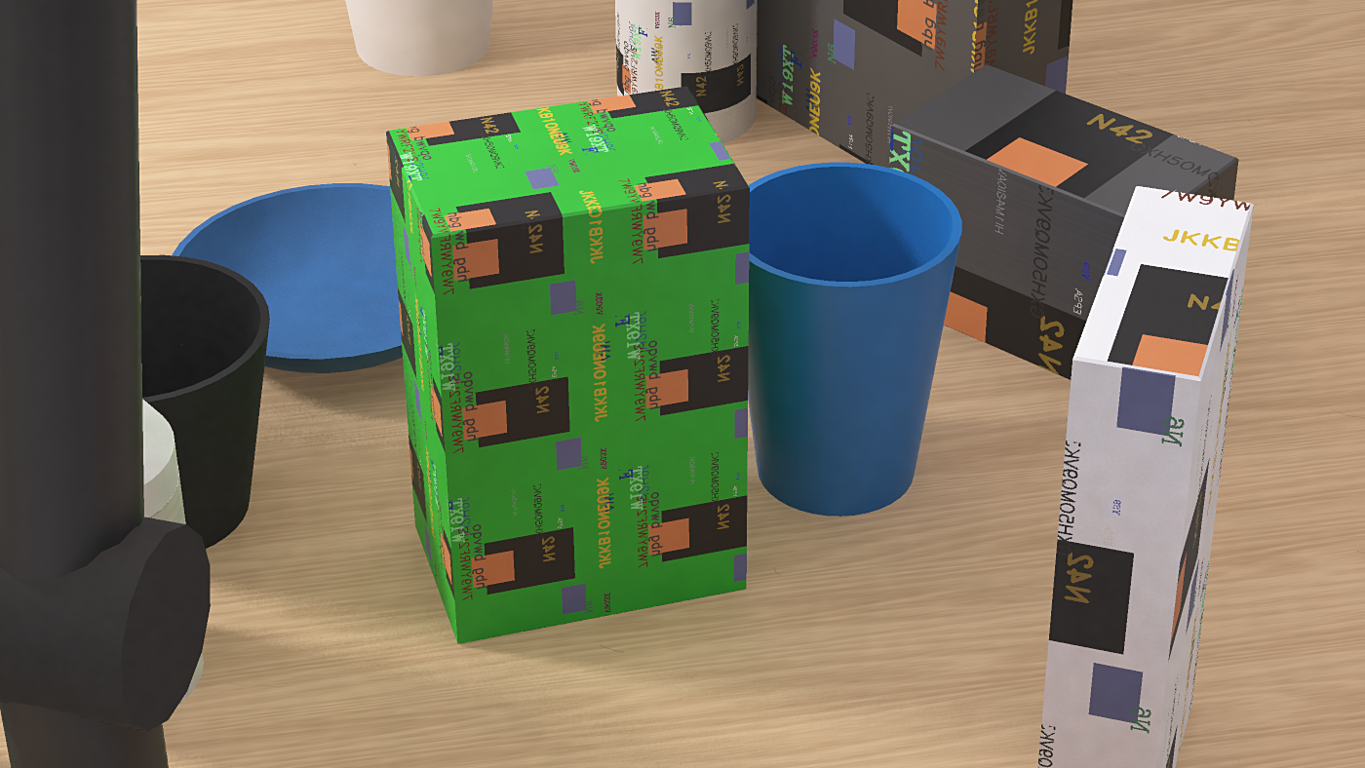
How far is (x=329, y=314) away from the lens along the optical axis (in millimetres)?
1115

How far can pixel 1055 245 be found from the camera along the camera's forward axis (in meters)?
1.056

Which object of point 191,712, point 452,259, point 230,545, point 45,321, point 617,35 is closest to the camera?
point 45,321

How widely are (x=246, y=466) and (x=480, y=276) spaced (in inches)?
6.29

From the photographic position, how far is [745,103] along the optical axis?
1.228 m

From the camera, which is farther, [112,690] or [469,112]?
[469,112]

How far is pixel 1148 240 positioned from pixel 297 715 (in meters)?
0.317

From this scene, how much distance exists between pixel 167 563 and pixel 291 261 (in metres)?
0.421

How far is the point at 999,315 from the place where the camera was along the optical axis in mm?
1091

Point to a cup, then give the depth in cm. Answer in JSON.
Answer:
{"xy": [844, 337], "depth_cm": 96.1}

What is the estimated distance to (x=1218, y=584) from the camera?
983 millimetres

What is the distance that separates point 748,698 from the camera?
936 mm

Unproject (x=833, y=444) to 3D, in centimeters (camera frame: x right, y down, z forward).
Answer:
(5.2, 2.1, 99.3)

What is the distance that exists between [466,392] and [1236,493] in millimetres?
292

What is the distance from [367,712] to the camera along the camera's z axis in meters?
0.931

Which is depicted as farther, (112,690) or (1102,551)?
(1102,551)

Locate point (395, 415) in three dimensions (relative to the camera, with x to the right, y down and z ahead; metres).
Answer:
(-0.106, 0.012, 1.067)

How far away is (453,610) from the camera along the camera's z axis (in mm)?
954
